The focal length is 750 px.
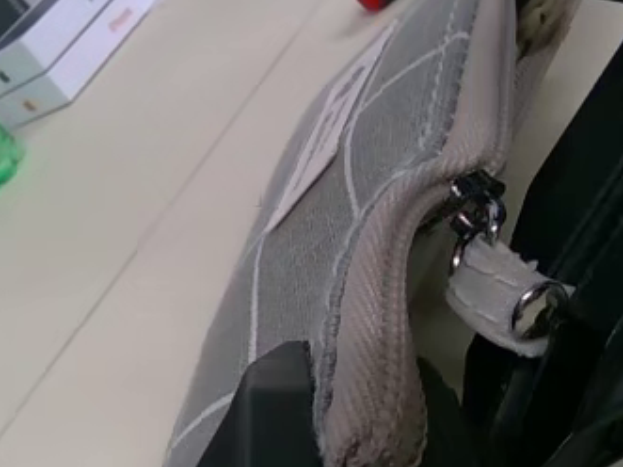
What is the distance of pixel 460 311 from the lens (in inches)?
3.75

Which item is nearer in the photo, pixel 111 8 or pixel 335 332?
pixel 335 332

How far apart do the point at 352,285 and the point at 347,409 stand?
14 millimetres

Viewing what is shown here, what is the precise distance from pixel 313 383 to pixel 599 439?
5.1 cm

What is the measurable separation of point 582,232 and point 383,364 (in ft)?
0.15

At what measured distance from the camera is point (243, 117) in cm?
33.1

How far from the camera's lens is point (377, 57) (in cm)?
16.1

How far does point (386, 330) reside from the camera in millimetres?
70

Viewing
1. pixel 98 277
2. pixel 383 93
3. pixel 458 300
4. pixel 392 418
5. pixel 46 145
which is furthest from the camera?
pixel 46 145

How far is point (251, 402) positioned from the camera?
0.231 ft

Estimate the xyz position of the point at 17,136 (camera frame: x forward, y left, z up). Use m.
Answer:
(0.562, 0.224, 0.074)

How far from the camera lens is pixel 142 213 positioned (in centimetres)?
32.3

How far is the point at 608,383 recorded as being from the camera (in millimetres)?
95

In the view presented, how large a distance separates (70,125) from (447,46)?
1.372 feet

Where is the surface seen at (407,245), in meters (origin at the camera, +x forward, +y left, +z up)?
(0.083, -0.010, -0.002)

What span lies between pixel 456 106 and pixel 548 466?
0.170ft

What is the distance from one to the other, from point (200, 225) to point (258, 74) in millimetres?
107

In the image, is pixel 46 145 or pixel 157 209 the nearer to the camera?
pixel 157 209

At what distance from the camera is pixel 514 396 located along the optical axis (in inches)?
3.85

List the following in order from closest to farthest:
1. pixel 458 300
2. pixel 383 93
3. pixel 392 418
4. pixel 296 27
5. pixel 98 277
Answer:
pixel 392 418, pixel 458 300, pixel 383 93, pixel 98 277, pixel 296 27

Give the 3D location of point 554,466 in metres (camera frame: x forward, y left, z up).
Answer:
(0.103, -0.034, -0.032)

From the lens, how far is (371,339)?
69 millimetres

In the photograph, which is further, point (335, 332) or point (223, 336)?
point (223, 336)
